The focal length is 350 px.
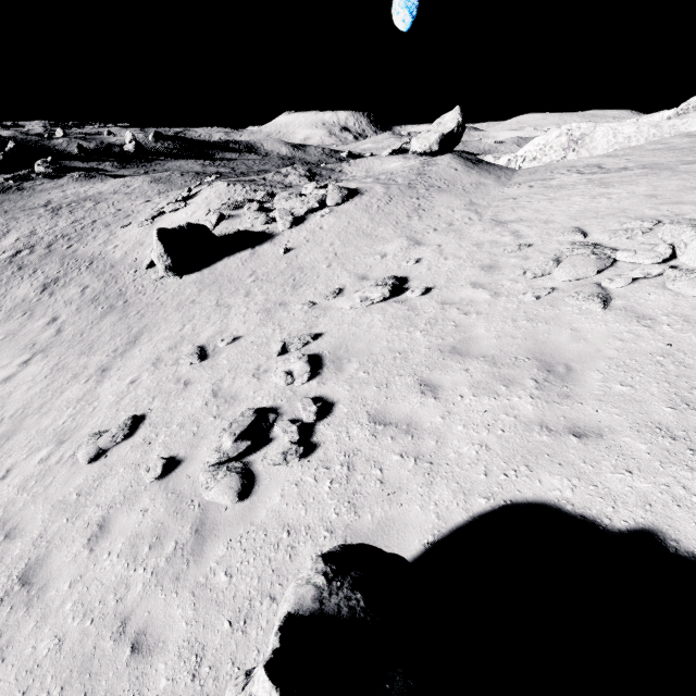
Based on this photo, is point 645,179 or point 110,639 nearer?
point 110,639

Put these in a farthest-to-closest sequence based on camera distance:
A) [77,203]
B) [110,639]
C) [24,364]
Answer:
1. [77,203]
2. [24,364]
3. [110,639]

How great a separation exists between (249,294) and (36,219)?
3121 centimetres

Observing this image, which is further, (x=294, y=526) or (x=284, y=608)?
(x=294, y=526)

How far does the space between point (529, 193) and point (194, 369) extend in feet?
51.6

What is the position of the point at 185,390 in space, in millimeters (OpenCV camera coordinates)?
(-4088, 1080, 8750)

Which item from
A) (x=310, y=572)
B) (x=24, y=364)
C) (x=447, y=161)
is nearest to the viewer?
(x=310, y=572)

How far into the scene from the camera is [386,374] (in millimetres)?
7047

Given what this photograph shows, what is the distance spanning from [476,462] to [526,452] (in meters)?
0.66

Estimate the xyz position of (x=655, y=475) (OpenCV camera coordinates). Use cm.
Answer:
(348, 145, 395)

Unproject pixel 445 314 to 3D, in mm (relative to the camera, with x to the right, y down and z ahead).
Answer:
(2331, -795, 8336)

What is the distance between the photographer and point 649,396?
478 centimetres

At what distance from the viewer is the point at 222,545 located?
4.86 metres

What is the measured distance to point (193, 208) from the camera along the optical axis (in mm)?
23688

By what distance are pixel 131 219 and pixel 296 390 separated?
28.2 m

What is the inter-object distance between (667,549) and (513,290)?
6.00 meters

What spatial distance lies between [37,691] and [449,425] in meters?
6.02

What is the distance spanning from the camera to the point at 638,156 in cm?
1584

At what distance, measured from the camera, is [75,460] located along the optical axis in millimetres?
7613

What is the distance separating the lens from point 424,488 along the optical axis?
15.4ft

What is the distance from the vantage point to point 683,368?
4.98m

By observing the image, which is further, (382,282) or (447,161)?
(447,161)

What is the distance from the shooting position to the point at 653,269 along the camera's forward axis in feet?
22.9
